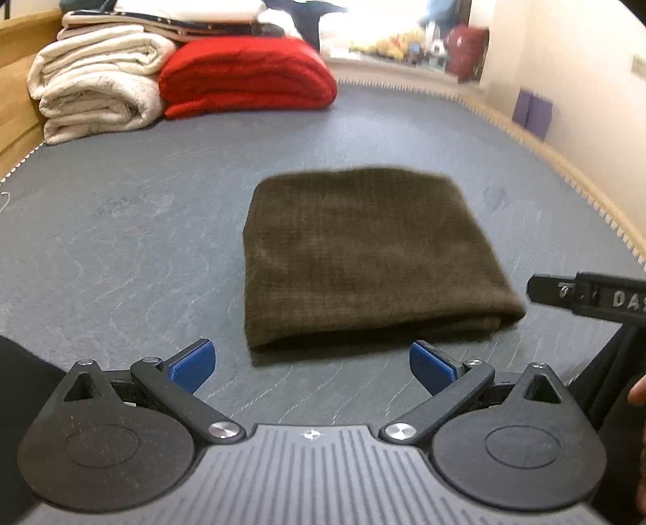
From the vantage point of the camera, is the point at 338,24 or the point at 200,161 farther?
the point at 338,24

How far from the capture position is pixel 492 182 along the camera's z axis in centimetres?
67.0

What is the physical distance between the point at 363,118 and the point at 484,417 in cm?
101.1

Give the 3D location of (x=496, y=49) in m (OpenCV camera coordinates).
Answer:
(1.051, -1.305, 1.194)

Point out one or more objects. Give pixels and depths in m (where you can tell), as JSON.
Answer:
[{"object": "red blanket", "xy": [246, 77], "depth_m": 0.775}, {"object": "pants", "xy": [368, 255]}]

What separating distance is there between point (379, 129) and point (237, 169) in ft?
1.582

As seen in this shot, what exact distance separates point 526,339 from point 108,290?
582 millimetres

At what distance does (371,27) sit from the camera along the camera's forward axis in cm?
139.2

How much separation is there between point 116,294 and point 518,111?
1827 mm

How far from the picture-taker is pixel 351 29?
1431 millimetres

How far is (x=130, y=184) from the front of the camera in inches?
21.10

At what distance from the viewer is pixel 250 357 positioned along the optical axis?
0.306m

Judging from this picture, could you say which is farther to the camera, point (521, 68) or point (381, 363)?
point (521, 68)

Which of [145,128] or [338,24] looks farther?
[338,24]

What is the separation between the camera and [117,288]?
0.347 m

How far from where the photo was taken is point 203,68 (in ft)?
2.342

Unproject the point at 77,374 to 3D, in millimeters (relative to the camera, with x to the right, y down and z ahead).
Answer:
(-78, 34, 71)

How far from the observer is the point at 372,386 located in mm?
296
